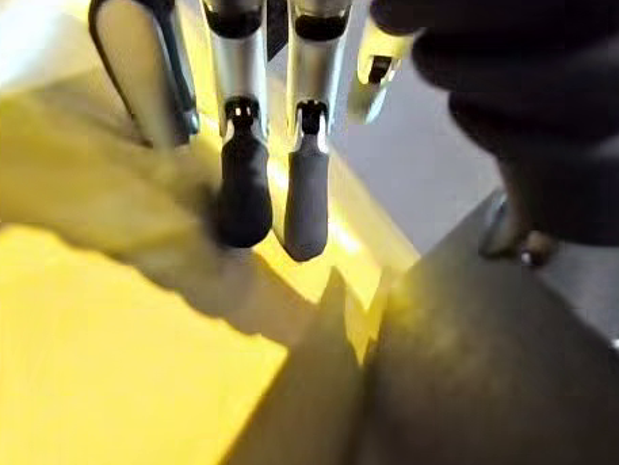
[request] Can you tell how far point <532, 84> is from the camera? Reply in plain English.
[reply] Along the camera's viewing axis, point <532, 84> is 2.5 inches out.
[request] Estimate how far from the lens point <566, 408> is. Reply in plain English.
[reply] The z-distance from the camera to point <566, 408> is 3.1 inches.
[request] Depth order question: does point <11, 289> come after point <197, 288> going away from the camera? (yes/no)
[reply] no
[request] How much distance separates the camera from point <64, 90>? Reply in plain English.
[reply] From the lens, point <64, 90> is about 4.3 inches away.
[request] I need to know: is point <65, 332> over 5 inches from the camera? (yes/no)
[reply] no
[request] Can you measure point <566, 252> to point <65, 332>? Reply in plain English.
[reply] The Euclidean distance from point <566, 252> to point <65, 332> measures 3.8 inches.
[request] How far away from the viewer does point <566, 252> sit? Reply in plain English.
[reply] The camera is separated from point <566, 252> by 3.7 inches.
